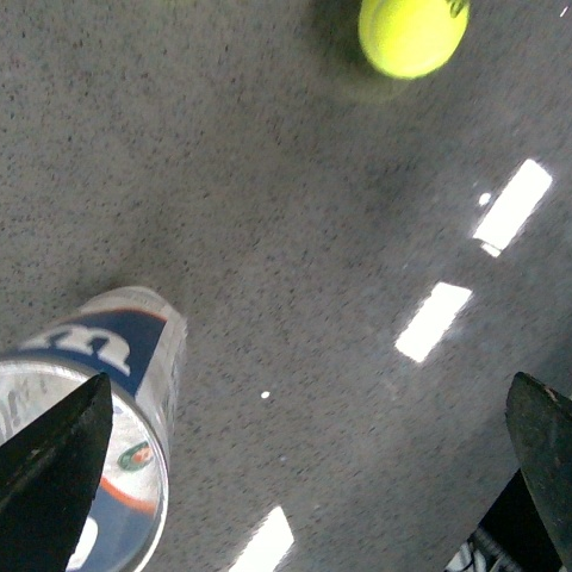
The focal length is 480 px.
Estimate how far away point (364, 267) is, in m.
0.35
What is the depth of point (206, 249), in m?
0.33
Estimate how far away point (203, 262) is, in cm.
33.1
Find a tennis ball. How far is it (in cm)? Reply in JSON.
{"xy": [408, 36], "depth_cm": 27.1}
